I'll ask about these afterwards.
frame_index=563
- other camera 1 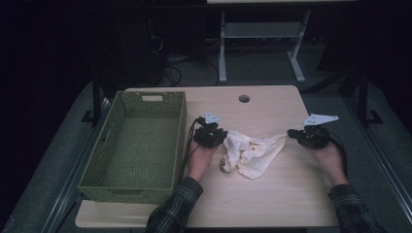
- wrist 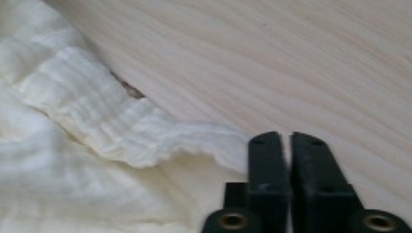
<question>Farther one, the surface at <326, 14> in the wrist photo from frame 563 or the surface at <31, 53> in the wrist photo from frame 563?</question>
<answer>surface at <326, 14> in the wrist photo from frame 563</answer>
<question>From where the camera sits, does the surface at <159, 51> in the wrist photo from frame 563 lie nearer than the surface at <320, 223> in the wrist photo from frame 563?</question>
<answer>No</answer>
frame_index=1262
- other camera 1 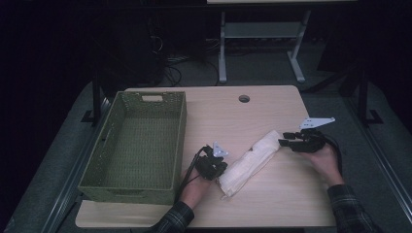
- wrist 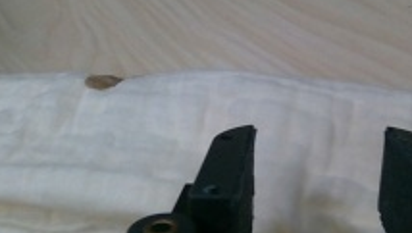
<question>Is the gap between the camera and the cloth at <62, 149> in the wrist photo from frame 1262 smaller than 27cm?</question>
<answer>Yes</answer>
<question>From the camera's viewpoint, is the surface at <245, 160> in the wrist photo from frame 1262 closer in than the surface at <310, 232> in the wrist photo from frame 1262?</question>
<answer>Yes</answer>
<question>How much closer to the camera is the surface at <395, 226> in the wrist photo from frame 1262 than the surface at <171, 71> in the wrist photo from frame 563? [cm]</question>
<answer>12.1</answer>
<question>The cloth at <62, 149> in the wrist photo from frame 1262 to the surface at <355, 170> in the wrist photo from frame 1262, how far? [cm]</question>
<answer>10.8</answer>
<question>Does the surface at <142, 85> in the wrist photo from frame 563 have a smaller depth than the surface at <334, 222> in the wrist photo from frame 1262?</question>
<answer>No</answer>
